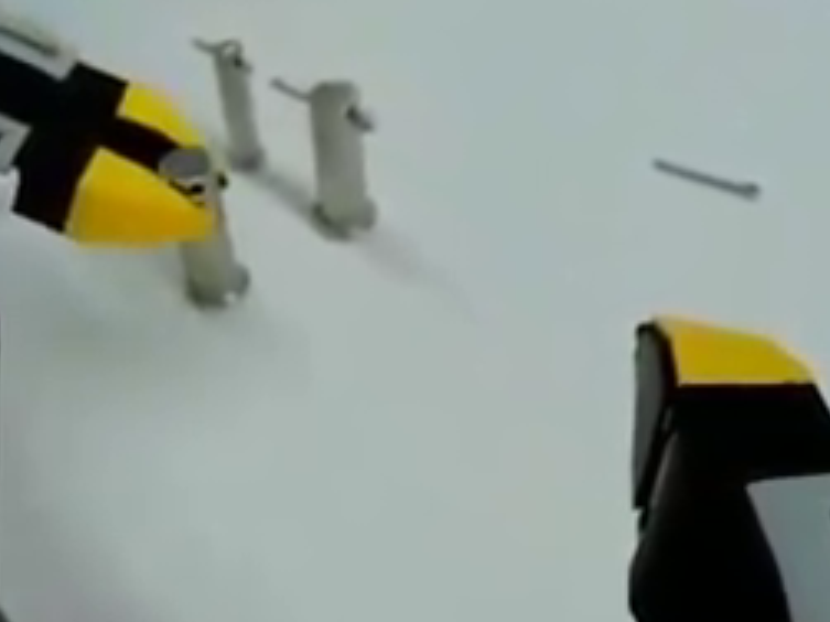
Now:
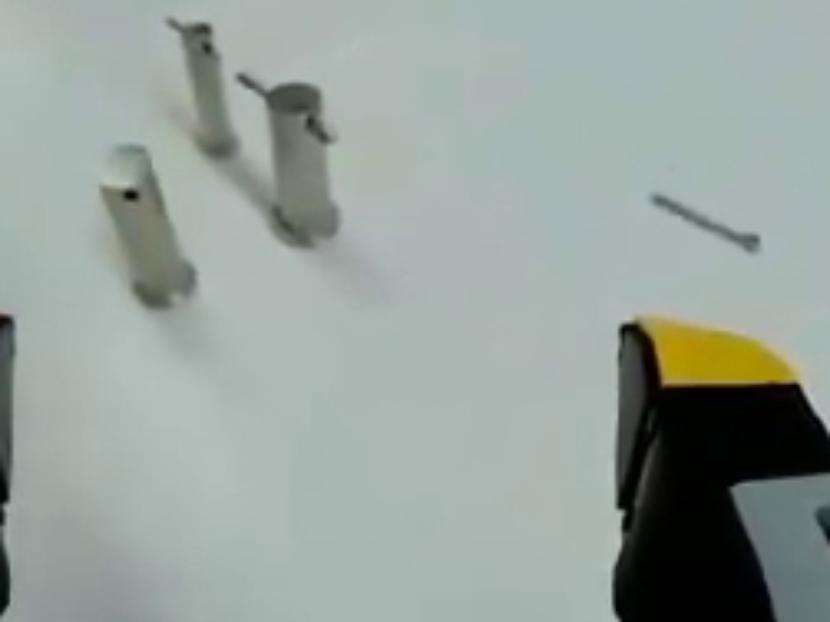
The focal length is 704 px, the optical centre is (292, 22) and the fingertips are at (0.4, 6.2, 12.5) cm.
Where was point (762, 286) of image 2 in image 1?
[764, 227]
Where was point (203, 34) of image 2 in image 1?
[233, 50]
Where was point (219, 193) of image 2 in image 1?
[258, 197]
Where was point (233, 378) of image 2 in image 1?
[279, 370]
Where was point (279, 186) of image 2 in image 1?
[319, 184]
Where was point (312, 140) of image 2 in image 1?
[353, 132]
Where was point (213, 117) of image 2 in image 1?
[242, 133]
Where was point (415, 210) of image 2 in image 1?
[442, 198]
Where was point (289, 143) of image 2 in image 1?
[329, 140]
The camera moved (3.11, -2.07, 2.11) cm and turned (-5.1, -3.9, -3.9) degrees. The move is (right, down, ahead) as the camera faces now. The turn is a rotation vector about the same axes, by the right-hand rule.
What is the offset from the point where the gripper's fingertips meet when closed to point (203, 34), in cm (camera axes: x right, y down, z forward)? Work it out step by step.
Match in image 1: (233, 50)
Lens distortion: small
Corrected for the turn = (233, 50) rotated by (5.1, 3.9, 3.9) degrees = (281, -15)
Parallax in x = 281 − 203 = 78 px
Pixels from centre = 281 − 292 = -11 px
Depth = (focal length × move right − pixels from centre × move ahead) ÷ parallax = (704 × 3.11 − (-11) × 2.11) ÷ 78 = (2189.44 − (-23.21)) ÷ 78 = 2212.65 ÷ 78 = 28.4 cm
Right of the camera = (x − centre x) × depth ÷ focal length = (203 − 292) × 28.4 ÷ 704 = -3.6 cm
Down from the camera = (y − centre y) × depth ÷ focal length = (34 − 22) × 28.4 ÷ 704 = 0.5 cm
Offset = (right, down, depth) − fingertips = (-3.6, 0.5, 28.4) − (0.4, 6.2, 12.5) = (-4.0, -5.7, 15.9) cm
Would the fingertips close on that exact spot? no
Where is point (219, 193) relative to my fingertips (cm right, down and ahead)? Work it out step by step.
Match in image 1: (258, 197)
Lens distortion: small
Corrected for the turn = (258, 197) rotated by (5.1, 3.9, 3.9) degrees = (297, 131)
Parallax in x = 297 − 219 = 78 px
Pixels from centre = 297 − 292 = 5 px
Depth = (focal length × move right − pixels from centre × move ahead) ÷ parallax = (704 × 3.11 − 5 × 2.11) ÷ 78 = (2189.44 − 10.55) ÷ 78 = 2178.89 ÷ 78 = 27.9 cm
Right of the camera ≈ -3.0 cm
Down from the camera ≈ 7.0 cm
Offset = (right, down, depth) − fingertips = (-3.0, 7.0, 27.9) − (0.4, 6.2, 12.5) = (-3.4, 0.8, 15.4) cm
Would the fingertips close on that exact spot? no
